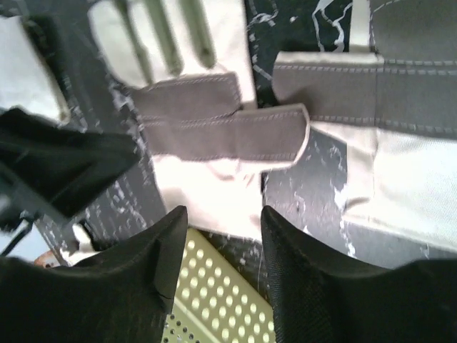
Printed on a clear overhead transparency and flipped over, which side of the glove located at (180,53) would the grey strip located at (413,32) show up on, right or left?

Left

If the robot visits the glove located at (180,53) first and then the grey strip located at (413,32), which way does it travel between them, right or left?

Right

